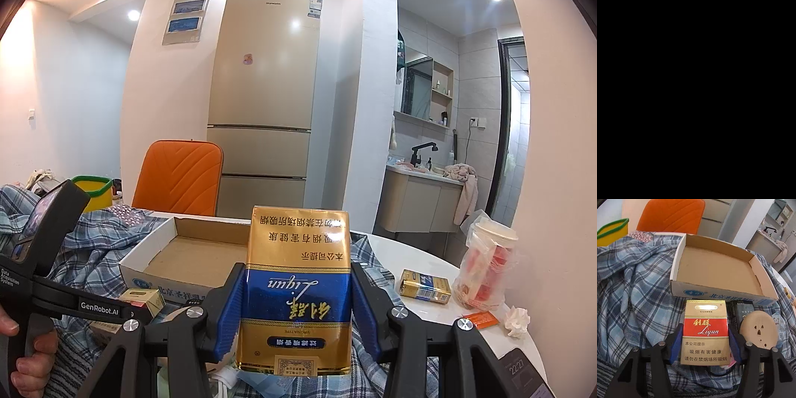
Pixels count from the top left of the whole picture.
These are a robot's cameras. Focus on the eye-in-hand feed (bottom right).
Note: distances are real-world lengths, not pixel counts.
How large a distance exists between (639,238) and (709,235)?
2.851ft

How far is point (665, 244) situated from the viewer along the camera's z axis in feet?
0.769

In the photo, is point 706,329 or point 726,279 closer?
point 706,329

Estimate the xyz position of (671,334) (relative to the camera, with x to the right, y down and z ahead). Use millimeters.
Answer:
(-27, 38, 91)

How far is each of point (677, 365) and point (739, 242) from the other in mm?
1349

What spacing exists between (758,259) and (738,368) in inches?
12.05

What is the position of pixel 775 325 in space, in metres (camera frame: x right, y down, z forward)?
(0.140, 0.048, 0.120)

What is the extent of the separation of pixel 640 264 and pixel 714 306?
0.591 feet

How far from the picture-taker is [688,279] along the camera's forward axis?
183 mm

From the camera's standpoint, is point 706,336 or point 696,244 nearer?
point 706,336

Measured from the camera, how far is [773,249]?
0.978 metres

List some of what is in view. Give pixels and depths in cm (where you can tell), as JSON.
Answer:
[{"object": "blue plaid cloth", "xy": [620, 291]}, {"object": "yellow bin", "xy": [611, 232]}, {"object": "dark pack", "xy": [744, 312], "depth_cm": 14.5}, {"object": "open cardboard box", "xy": [680, 289], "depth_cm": 13.9}, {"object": "round beige disc", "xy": [759, 330], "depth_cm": 11.5}]

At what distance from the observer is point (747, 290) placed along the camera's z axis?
0.208 metres

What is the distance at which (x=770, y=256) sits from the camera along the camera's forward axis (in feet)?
3.706

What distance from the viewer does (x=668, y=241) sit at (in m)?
0.249

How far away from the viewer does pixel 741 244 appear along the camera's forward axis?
1012 mm

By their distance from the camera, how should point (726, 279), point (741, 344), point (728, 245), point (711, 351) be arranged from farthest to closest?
point (728, 245)
point (726, 279)
point (711, 351)
point (741, 344)

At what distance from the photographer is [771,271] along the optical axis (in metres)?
0.309
